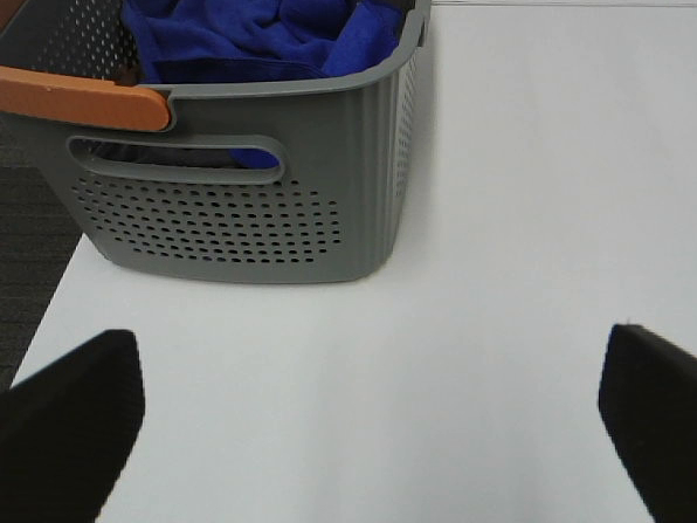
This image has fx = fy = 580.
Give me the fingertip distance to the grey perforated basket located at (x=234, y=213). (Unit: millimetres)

about 254 millimetres

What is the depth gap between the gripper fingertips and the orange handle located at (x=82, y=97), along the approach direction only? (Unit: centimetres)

about 18.5 centimetres

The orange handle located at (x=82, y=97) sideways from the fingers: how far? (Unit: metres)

left by 0.138 metres

